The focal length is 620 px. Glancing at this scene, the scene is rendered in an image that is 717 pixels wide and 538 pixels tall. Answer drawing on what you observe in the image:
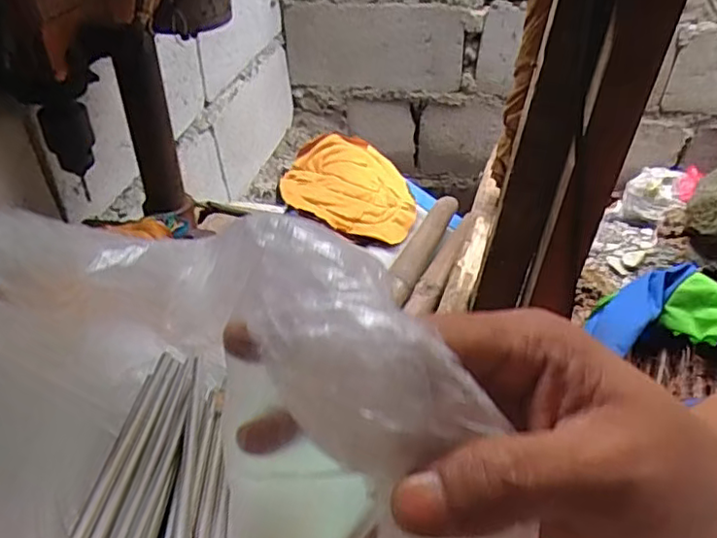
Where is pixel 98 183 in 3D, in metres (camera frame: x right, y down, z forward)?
(-0.353, -0.117, 0.841)

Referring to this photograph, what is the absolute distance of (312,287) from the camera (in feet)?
0.60

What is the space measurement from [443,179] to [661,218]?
50.9 centimetres

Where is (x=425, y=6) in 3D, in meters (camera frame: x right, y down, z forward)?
(0.151, -0.598, 1.407)

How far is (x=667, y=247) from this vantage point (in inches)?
49.46

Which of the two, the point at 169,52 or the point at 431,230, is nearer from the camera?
the point at 431,230

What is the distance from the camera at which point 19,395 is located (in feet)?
0.82

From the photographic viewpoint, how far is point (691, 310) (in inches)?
30.73

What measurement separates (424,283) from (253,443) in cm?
52.1

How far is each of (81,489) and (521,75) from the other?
0.60 m

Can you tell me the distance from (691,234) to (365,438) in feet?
4.07

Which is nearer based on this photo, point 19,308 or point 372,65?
point 19,308

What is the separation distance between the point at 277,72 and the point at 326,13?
0.584ft

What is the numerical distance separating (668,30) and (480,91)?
1.07m

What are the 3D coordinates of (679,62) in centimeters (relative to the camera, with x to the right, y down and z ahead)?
(68.6, -44.1, 132.2)

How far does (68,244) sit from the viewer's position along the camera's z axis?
0.27m

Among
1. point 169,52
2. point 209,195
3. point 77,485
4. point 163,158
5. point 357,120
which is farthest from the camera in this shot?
point 357,120

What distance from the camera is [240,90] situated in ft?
4.14

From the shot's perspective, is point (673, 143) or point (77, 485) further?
point (673, 143)

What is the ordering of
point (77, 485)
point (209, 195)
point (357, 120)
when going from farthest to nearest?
point (357, 120), point (209, 195), point (77, 485)

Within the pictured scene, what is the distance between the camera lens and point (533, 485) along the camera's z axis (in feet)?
0.50

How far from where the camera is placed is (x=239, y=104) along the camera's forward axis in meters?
1.26

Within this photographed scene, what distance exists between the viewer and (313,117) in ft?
5.06
